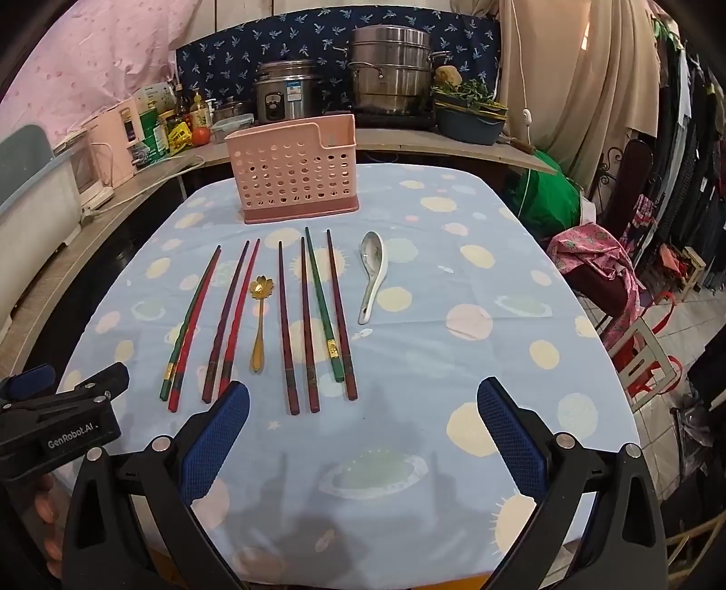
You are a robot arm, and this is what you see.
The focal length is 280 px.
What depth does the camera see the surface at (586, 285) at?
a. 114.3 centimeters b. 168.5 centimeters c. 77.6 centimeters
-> c
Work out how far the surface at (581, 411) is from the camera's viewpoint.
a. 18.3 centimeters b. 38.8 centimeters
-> a
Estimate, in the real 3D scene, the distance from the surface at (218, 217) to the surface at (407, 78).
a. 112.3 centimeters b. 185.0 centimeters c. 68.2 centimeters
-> c
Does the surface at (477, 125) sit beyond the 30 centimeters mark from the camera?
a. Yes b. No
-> a
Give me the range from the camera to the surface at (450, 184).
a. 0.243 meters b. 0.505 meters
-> b
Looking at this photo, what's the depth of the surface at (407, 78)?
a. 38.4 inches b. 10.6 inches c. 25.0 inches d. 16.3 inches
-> c
